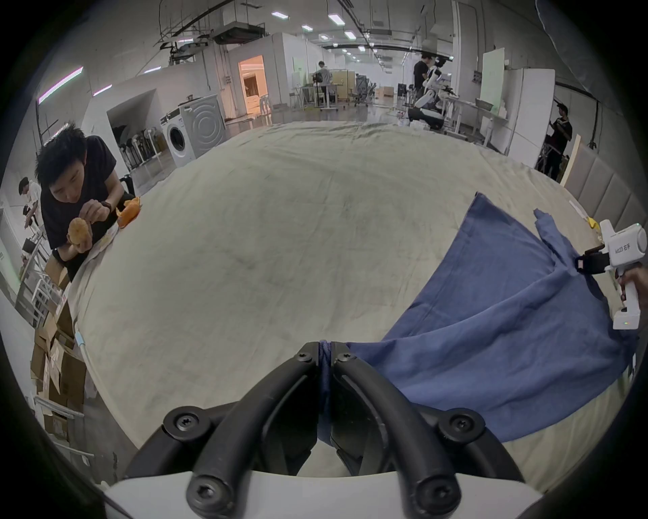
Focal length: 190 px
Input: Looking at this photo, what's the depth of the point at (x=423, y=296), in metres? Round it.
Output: It's roughly 0.18 m from the lens.
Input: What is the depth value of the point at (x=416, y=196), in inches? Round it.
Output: 12 in or so.
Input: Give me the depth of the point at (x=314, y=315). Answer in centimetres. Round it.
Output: Depth: 19 cm.
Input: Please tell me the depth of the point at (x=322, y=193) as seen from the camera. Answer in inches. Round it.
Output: Its depth is about 13 in.
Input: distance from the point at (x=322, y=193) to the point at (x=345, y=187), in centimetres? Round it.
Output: approx 5 cm
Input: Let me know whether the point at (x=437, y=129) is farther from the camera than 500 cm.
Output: No.
